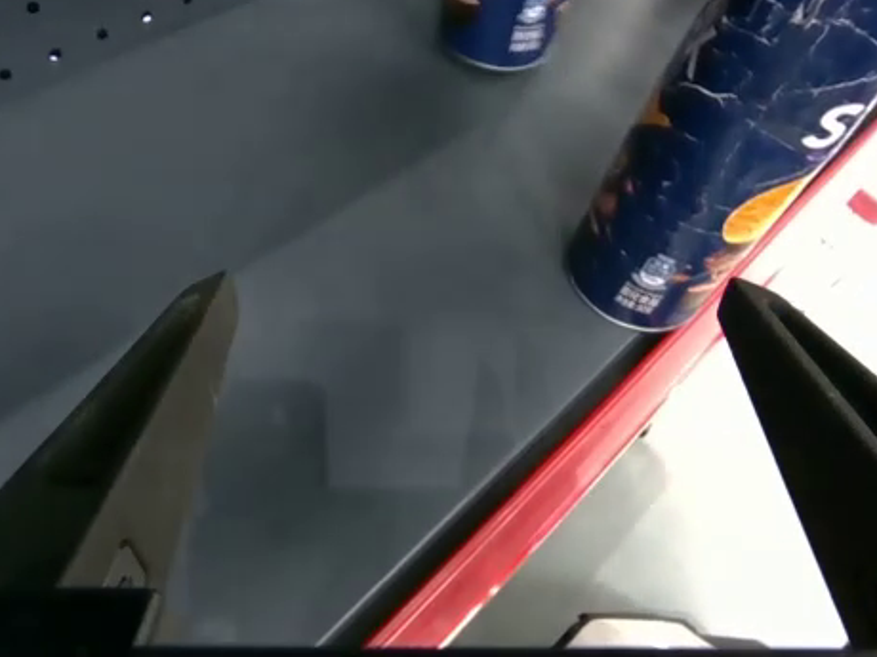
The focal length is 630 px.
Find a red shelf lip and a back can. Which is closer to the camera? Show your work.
Red shelf lip: at (464, 583), depth ≈ 22.6 cm
Back can: at (803, 39), depth ≈ 16.1 cm
Depths: 16.1 < 22.6
Closer: back can
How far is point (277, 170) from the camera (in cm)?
29.9
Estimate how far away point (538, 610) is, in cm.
105.2
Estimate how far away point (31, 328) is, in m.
0.245
